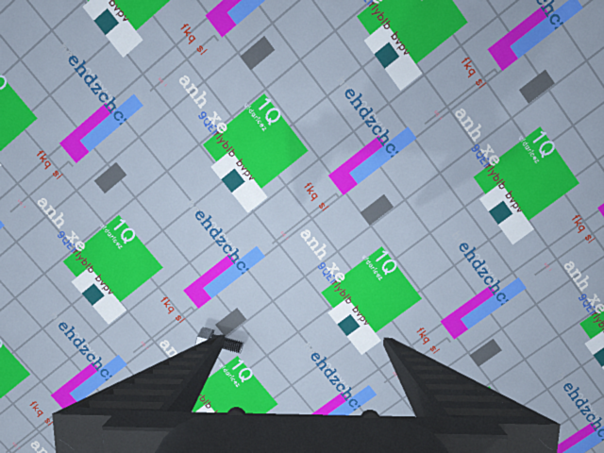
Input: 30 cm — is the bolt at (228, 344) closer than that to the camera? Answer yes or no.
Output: yes
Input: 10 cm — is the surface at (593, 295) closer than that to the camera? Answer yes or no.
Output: no
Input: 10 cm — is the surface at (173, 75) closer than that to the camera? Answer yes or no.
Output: no
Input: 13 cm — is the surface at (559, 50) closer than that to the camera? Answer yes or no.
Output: no
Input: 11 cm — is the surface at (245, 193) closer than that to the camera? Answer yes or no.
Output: no
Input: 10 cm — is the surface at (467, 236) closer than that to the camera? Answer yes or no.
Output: no
